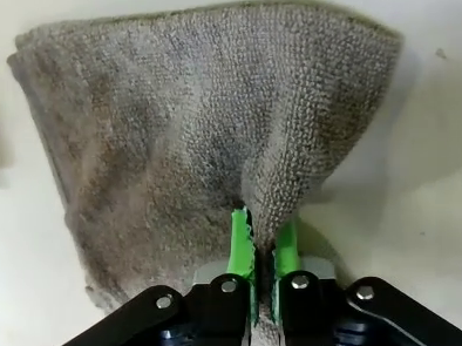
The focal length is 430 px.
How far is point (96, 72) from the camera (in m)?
0.16
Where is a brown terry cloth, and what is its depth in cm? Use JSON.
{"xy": [184, 114], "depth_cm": 14.6}
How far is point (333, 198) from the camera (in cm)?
14.0
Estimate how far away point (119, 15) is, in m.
0.16
